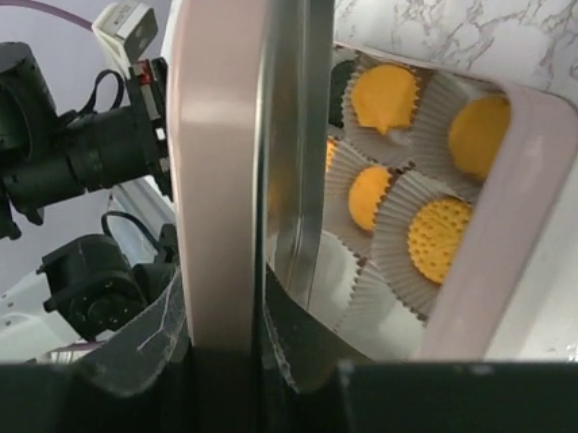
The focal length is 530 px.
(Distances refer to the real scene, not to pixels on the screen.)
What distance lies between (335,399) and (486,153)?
0.904 feet

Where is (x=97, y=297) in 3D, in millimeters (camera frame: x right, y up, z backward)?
(-166, -71, -447)

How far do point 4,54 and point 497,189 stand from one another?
1.029ft

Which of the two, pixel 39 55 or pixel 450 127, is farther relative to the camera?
pixel 39 55

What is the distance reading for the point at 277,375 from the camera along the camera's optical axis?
70mm

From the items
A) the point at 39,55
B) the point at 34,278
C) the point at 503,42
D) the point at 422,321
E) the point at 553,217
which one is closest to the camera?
the point at 553,217

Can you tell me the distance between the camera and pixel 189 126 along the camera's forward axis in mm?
70

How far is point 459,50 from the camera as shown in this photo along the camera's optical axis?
317 millimetres

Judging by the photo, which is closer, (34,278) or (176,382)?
(176,382)

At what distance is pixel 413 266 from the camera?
1.059ft

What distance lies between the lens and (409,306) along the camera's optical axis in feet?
1.09

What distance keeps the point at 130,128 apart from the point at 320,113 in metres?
0.19

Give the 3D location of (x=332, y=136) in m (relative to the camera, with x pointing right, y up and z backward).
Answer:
(0.028, 0.052, -0.348)

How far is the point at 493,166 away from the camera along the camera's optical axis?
288 mm

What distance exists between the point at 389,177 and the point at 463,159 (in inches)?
1.72

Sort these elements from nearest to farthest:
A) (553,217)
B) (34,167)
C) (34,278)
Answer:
(553,217), (34,167), (34,278)

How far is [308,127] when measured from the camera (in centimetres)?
22.4

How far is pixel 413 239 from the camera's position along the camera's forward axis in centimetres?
31.9

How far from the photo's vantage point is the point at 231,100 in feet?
0.22

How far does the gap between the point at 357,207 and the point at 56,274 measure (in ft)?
0.92

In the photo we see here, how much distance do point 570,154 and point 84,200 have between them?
67.8 cm

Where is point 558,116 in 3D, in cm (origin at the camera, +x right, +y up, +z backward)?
(13.2, 5.0, -27.2)

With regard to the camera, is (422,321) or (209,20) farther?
(422,321)
